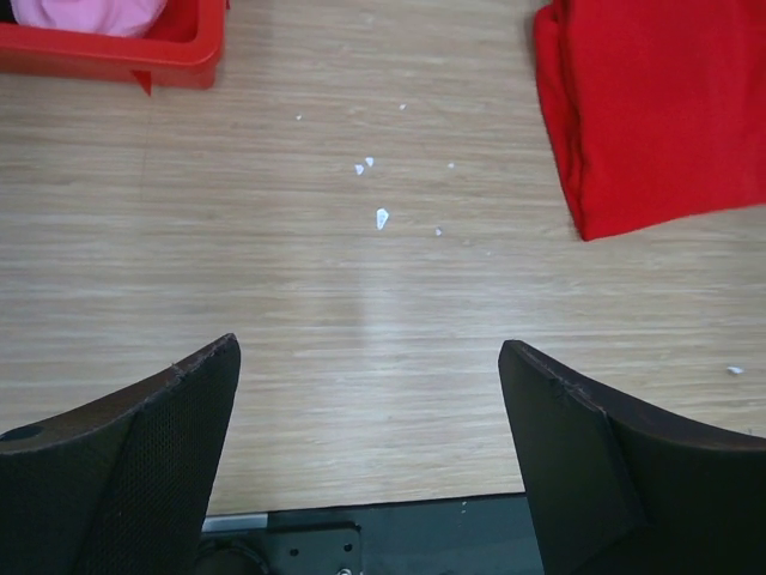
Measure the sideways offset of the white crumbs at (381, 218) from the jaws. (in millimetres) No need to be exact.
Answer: right 3
